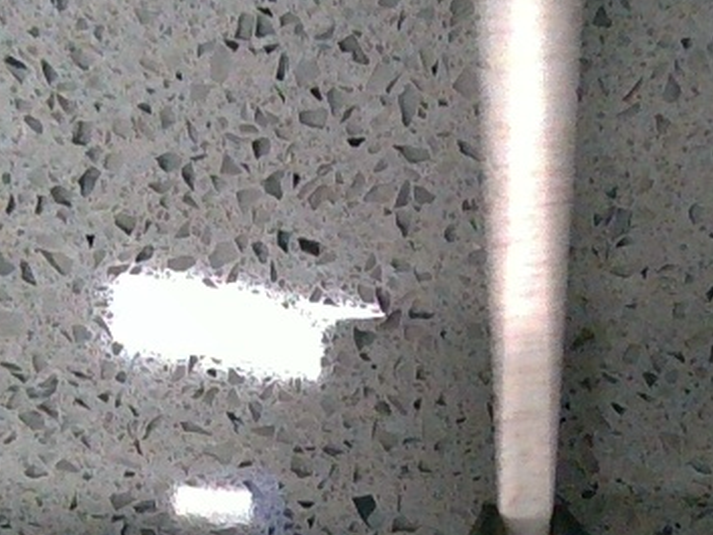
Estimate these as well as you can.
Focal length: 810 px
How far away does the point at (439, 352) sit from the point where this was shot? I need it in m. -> 0.095 m
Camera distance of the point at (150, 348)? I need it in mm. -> 99 mm
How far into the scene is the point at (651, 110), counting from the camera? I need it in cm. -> 8.8 cm
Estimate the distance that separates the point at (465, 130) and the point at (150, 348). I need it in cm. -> 4.5 cm
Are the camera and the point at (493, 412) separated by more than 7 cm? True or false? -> true
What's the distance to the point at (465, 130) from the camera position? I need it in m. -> 0.090 m
